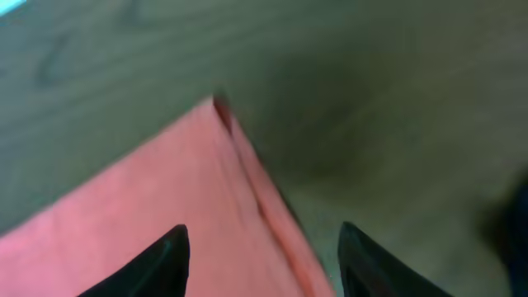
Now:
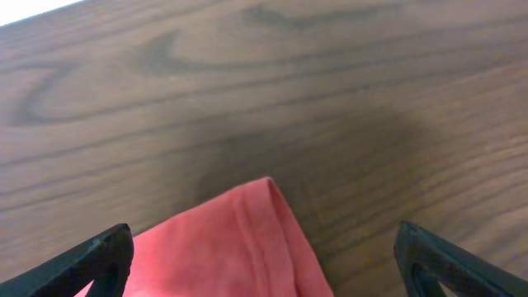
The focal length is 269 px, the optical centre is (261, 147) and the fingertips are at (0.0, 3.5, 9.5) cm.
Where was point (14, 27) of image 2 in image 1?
[11, 12]
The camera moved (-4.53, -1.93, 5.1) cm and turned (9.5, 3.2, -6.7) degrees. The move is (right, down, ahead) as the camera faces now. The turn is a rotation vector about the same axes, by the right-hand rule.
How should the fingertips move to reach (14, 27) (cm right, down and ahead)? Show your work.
Same point in image 1: (11, 12)
Lens distortion: small
With the camera's turn undone = (11, 12) rotated by (-9.5, -3.2, 6.7) degrees = (17, 31)
Shift in y = 31 − 27 = 4 px, too small to triangulate
Estimated depth ≈ 21.1 cm
Right of the camera ≈ -19.6 cm
Down from the camera ≈ -9.5 cm
Offset = (right, down, depth) − fingertips = (-19.6, -9.5, 21.1) − (0.0, 3.5, 9.5) = (-19.6, -13.0, 11.6) cm
Between the fingers? no
